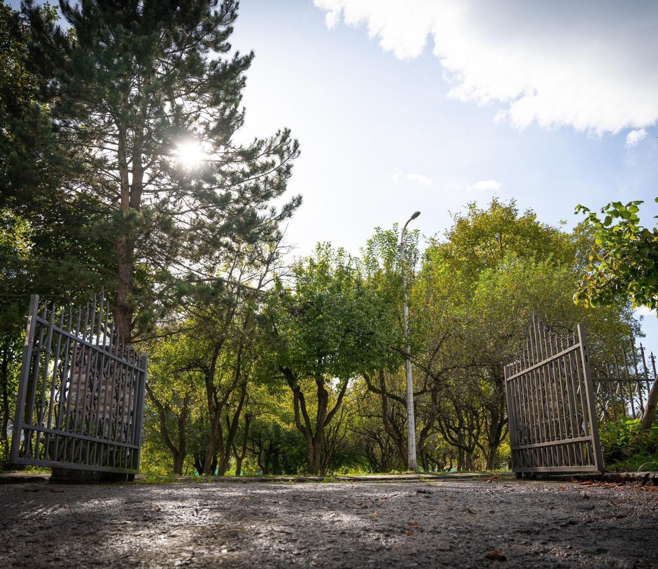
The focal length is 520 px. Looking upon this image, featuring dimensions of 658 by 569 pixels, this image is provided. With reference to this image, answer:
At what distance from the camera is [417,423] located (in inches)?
1293

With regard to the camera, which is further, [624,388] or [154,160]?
[154,160]

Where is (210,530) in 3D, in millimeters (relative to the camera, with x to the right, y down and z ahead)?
(-869, 1801, 3785)

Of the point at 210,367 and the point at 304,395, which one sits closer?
the point at 210,367

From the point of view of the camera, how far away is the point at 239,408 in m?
28.3

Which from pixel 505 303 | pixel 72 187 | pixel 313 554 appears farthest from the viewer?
pixel 505 303

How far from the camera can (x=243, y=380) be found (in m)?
26.9

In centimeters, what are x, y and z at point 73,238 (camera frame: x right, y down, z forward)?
(-832, -150, 1680)

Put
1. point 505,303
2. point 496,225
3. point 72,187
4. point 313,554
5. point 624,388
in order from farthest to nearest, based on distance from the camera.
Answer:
point 496,225
point 505,303
point 72,187
point 624,388
point 313,554

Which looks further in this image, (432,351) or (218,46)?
(432,351)

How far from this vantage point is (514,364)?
9.88 meters

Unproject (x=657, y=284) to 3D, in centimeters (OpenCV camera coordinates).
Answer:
(467, 0, 735)

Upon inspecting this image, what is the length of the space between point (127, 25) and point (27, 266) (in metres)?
7.86

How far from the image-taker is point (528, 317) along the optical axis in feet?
74.2

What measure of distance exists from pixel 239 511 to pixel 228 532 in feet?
3.48

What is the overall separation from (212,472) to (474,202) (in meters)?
27.9

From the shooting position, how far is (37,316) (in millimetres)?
6461

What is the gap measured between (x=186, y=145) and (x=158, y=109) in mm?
1475

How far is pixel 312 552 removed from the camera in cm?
315

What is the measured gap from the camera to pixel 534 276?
24156 mm

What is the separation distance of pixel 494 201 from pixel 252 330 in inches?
983

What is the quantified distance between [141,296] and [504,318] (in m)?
15.5

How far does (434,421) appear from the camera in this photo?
28812 millimetres
